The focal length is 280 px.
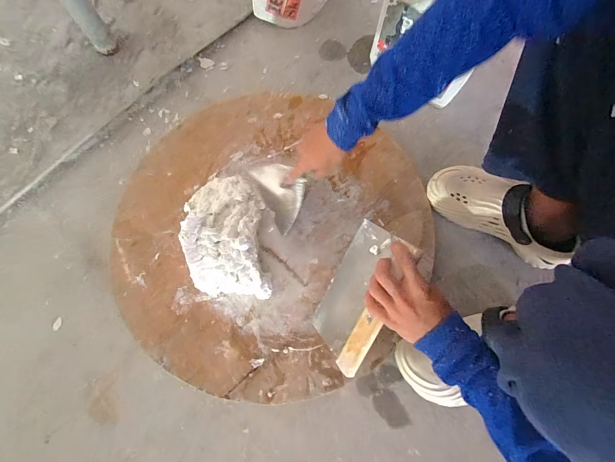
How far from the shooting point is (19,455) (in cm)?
45.1

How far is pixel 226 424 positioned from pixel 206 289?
0.220m

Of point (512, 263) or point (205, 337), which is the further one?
point (512, 263)

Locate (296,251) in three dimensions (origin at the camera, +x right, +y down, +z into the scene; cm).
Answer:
(-2.0, 3.8, 51.5)

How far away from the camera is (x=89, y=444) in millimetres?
453

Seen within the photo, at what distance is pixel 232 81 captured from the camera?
0.649 metres

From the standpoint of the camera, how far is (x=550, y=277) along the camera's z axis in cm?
51.1

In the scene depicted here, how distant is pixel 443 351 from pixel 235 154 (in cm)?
49.2

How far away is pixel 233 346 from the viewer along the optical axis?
0.470 meters

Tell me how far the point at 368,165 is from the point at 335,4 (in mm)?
464

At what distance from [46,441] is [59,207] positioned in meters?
0.411

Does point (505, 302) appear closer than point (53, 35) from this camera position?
Yes

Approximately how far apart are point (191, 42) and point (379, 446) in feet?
2.987

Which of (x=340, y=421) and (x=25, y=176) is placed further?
(x=25, y=176)

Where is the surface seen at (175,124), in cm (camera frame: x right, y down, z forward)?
(-29.3, -23.6, 62.1)

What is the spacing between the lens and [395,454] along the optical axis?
0.443 meters

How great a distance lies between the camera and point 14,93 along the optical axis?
597 millimetres

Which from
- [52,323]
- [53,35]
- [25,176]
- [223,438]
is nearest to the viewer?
[223,438]

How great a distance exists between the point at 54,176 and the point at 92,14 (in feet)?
1.150

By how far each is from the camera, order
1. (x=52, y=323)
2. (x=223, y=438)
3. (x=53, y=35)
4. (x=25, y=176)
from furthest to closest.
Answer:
(x=53, y=35) > (x=25, y=176) > (x=52, y=323) > (x=223, y=438)

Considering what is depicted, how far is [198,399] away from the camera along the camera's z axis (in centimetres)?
47.1

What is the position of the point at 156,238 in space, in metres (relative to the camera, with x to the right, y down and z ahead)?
(-0.282, 0.014, 0.524)

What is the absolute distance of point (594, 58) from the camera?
0.994 ft
